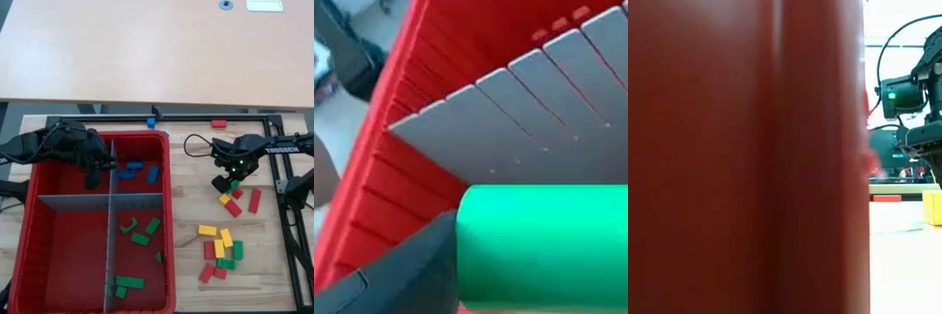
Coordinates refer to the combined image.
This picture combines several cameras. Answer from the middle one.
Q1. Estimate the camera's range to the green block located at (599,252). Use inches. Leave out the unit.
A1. 3.5

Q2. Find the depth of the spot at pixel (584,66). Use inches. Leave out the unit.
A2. 12.4

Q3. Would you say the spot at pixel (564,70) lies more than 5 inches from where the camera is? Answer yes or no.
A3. Yes

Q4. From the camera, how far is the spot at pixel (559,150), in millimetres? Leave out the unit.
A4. 400

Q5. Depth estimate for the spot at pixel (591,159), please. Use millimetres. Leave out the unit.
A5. 402

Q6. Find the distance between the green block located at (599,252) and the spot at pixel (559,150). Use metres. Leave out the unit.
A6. 0.317

